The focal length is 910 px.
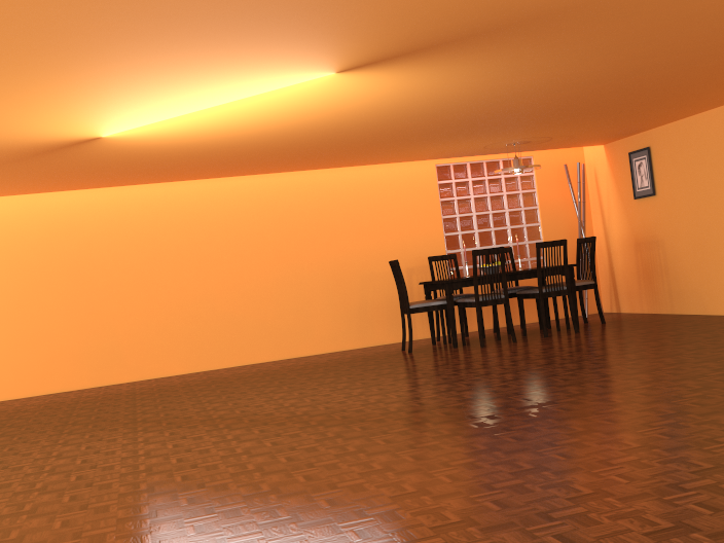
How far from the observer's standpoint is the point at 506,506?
104 inches

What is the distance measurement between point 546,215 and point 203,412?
497 cm

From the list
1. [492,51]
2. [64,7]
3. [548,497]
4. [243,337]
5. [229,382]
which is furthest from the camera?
[243,337]

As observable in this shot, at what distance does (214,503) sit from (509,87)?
3.22 metres

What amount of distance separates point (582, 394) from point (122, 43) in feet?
8.66

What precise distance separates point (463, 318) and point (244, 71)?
4.80 meters

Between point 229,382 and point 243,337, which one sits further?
point 243,337

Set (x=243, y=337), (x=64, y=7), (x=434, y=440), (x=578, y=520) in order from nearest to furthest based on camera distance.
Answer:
(x=578, y=520)
(x=64, y=7)
(x=434, y=440)
(x=243, y=337)

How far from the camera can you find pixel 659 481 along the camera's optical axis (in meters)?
2.67

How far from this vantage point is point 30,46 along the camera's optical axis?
3.48 m

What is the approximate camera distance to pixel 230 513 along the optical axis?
9.85 feet

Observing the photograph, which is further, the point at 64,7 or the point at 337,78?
the point at 337,78

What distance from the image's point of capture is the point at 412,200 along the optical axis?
9044 mm

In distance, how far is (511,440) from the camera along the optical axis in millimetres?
3557

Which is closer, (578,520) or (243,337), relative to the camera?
(578,520)

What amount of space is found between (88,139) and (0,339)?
3.27 meters

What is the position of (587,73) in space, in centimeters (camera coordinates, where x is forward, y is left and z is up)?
(521, -131, 115)

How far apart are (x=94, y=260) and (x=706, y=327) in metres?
5.25

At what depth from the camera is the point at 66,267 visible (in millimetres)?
8260

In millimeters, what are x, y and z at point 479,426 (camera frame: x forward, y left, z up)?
(3953, -513, -674)

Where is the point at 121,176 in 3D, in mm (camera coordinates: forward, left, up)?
(7351, 1897, 754)

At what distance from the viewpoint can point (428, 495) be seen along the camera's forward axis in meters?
2.89

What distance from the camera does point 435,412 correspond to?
4463 millimetres
